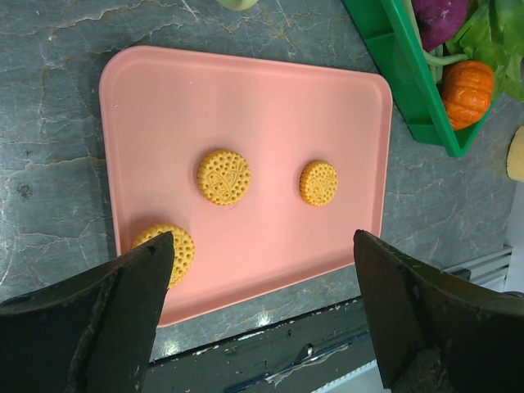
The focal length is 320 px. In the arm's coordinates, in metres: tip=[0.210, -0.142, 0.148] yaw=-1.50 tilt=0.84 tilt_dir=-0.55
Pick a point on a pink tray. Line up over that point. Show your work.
Pink tray: at (175, 106)
Where the gripper would land: (172, 192)
Offset right in the image: about 0.006 m
Offset up in the image: about 0.069 m
Image right, in the arm's axes = (cos(yaw), sin(yaw)) = (cos(-1.50), sin(-1.50)) = (0.071, -0.997)
Image up, in the arm's axes = (-sin(yaw), cos(yaw)) = (0.997, 0.071)
Move = offset right * image right + offset up * image up = 0.006 * (0.071, -0.997) + 0.069 * (0.997, 0.071) = (0.069, -0.001) m
Target = tip + move = (0.210, -0.142) + (0.069, -0.001) = (0.279, -0.143) m
Distance to move = sqrt(0.069^2 + (-0.001)^2) = 0.069 m
Already lined up (within 0.02 m)? 0.069 >= 0.02, so no
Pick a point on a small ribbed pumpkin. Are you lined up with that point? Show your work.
Small ribbed pumpkin: at (468, 85)
Where the gripper would land: (172, 192)
Offset right in the image: about 0.314 m
Offset up in the image: about 0.097 m
Image right, in the arm's axes = (cos(yaw), sin(yaw)) = (cos(-1.50), sin(-1.50)) = (0.071, -0.997)
Image up, in the arm's axes = (-sin(yaw), cos(yaw)) = (0.997, 0.071)
Move = offset right * image right + offset up * image up = 0.314 * (0.071, -0.997) + 0.097 * (0.997, 0.071) = (0.119, -0.306) m
Target = tip + move = (0.210, -0.142) + (0.119, -0.306) = (0.329, -0.448) m
Distance to move = sqrt(0.119^2 + (-0.306)^2) = 0.328 m
Lined up (within 0.02 m)? 0.328 >= 0.02, so no
